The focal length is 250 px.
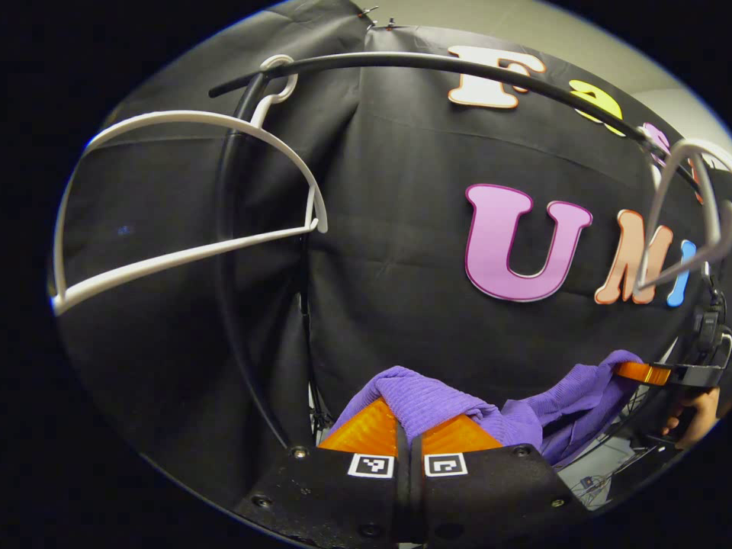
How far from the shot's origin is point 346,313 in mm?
558

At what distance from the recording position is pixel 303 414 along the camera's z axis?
569 mm

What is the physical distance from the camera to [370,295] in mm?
539

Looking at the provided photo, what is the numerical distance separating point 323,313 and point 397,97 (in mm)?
616

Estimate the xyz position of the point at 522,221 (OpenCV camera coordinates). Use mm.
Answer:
(343, -140, 451)

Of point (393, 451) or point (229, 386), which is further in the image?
point (229, 386)

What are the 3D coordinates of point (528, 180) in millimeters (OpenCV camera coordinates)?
(352, -249, 421)

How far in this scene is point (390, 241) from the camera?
20.03 inches

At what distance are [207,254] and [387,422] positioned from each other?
0.482ft

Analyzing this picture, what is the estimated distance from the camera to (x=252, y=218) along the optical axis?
34.0cm

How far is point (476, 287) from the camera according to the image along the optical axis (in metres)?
0.505

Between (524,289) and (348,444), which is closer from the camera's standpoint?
(348,444)

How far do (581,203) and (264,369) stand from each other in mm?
829

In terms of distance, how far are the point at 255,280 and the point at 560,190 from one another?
2.175 feet

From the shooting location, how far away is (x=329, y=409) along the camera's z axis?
2.171 feet

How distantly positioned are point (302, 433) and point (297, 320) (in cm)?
40.9

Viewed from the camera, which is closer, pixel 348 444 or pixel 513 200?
pixel 348 444

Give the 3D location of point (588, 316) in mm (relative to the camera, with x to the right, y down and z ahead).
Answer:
(580, 128, 437)

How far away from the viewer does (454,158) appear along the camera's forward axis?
45.7 cm

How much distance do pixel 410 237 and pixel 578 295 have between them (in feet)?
1.505

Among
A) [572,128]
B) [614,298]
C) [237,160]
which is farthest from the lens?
[614,298]

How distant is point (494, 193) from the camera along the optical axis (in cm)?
45.3

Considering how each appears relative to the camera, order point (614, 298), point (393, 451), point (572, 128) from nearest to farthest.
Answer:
point (393, 451)
point (572, 128)
point (614, 298)
